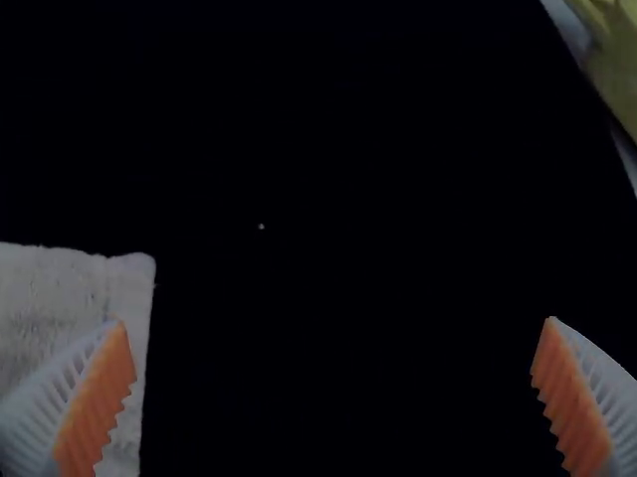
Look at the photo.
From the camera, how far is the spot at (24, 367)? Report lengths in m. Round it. About 0.16 m
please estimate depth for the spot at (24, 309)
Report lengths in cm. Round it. About 18 cm
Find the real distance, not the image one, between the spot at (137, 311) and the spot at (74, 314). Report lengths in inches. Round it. About 1 in
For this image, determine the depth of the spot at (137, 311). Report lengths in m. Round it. About 0.19 m
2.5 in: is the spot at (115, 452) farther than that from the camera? Yep
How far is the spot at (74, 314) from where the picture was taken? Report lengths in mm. About 181 mm
